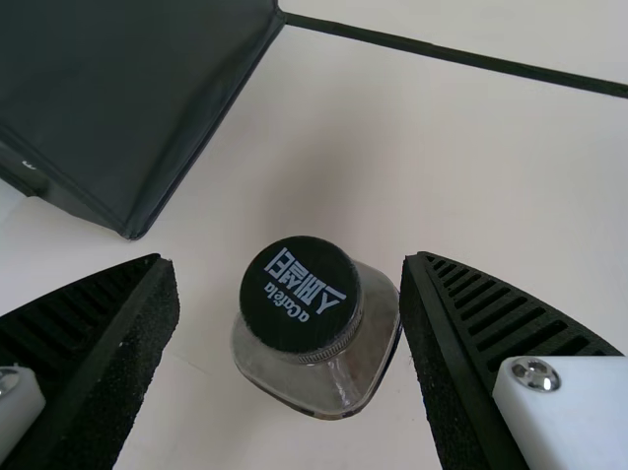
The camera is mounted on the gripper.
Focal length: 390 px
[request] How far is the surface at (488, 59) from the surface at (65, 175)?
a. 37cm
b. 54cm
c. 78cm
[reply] a.
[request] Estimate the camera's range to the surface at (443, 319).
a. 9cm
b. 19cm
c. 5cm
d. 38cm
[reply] a.
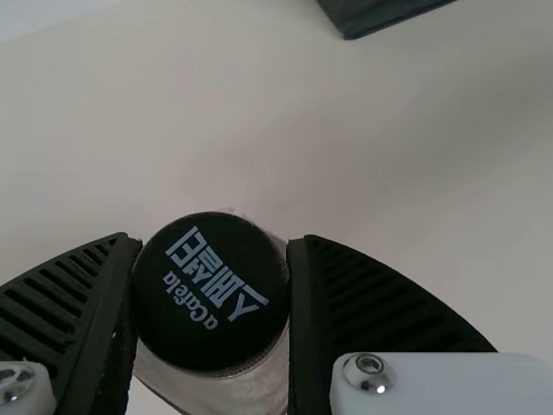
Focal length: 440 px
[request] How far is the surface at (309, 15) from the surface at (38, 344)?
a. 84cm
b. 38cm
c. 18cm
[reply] b.
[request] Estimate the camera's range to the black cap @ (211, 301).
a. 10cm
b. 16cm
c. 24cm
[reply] a.
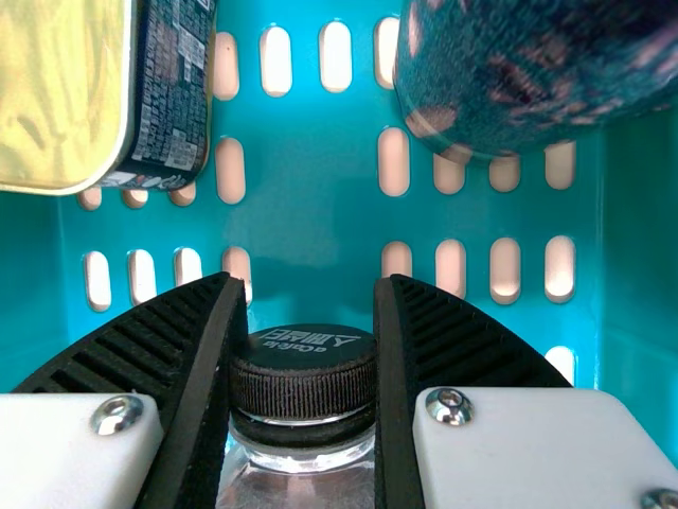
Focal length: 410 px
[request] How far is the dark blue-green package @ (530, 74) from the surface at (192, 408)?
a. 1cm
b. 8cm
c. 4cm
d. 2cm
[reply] b.
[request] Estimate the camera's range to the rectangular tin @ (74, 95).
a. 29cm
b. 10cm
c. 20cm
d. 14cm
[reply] b.
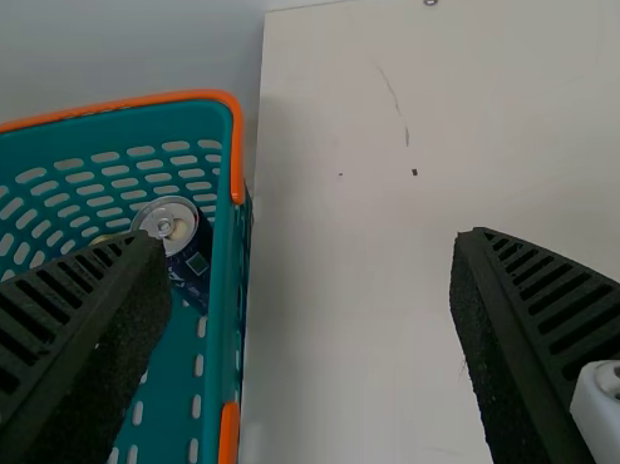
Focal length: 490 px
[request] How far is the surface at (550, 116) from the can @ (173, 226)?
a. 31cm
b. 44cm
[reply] a.
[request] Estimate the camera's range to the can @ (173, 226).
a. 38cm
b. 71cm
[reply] a.
